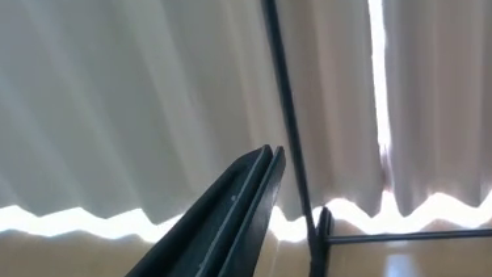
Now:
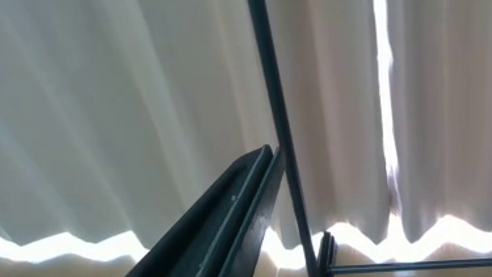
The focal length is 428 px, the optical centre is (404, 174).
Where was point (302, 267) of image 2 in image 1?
[302, 237]
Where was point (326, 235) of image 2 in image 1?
[324, 210]
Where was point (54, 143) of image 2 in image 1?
[74, 121]
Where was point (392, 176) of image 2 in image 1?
[386, 156]
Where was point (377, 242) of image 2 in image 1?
[371, 215]
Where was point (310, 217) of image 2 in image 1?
[311, 190]
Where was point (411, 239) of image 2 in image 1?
[403, 213]
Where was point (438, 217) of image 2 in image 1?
[429, 194]
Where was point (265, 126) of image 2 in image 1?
[271, 110]
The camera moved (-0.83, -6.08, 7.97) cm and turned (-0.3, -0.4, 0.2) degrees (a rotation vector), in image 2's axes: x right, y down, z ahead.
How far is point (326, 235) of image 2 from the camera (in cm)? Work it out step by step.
In image 1: (324, 210)
Lens distortion: small
Without the rotation = (324, 210) rotated by (0.3, 0.4, -0.2) degrees = (327, 208)
Shift in y = 208 - 235 = -27 px
Pixels from centre = 208 - 174 = 34 px
Depth = (focal length × move down - pixels from centre × move ahead) / shift = (428 × (-6.08) - 34 × 7.97) / (-27) = (-2602.24 - 270.98) / (-27) = -2873.22 / (-27) = 106.4 cm
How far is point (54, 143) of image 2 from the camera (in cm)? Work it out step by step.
In image 1: (74, 121)
Lens distortion: small
Without the rotation = (74, 121) rotated by (0.3, 0.4, -0.2) degrees = (78, 120)
Shift in x = 78 - 54 = 24 px
Pixels from centre = 78 - 404 = -326 px
Depth = (focal length × move right - pixels from centre × move ahead) / shift = (428 × (-0.83) - (-326) × 7.97) / 24 = (-355.24 - (-2598.22)) / 24 = 2242.98 / 24 = 93.5 cm
